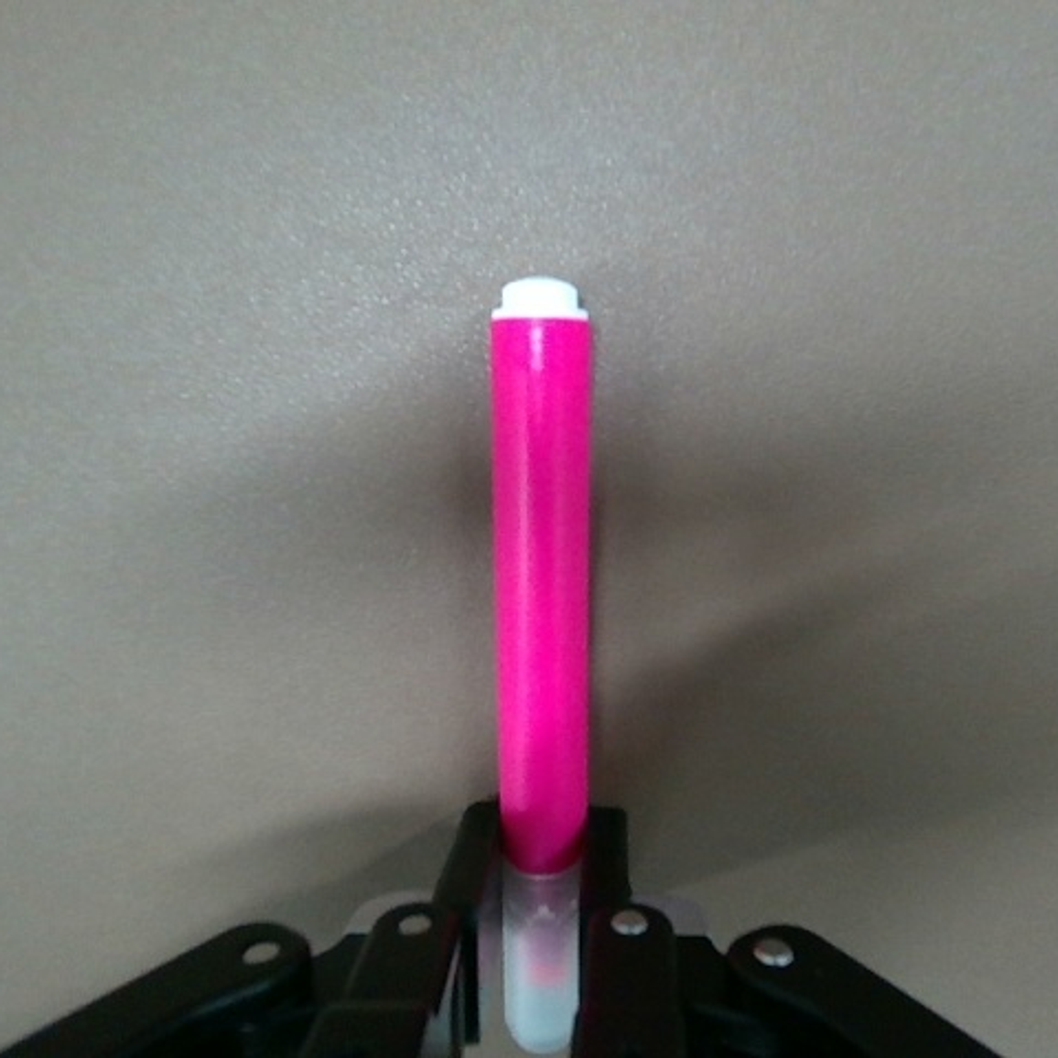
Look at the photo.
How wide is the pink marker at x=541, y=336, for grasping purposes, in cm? Around 1.4 cm
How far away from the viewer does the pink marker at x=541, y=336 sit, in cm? Around 12.1 cm
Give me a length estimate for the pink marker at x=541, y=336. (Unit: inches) Around 3.8 in
